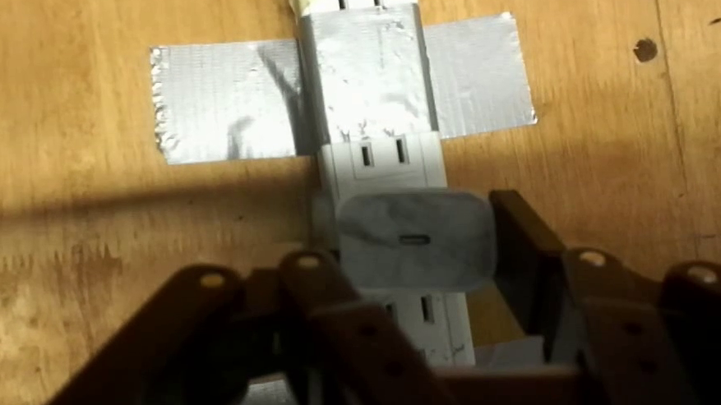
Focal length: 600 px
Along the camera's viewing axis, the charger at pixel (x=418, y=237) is 165 millimeters out.
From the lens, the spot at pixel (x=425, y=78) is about 221 millimeters away.
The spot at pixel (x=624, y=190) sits 258 millimeters from the camera.
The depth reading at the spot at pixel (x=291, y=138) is 240 millimeters.
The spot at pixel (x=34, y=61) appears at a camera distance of 228 millimeters.
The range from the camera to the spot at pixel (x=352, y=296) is 110 millimeters.
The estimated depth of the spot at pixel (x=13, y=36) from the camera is 228 millimeters.
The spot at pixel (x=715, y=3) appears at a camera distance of 268 millimeters.
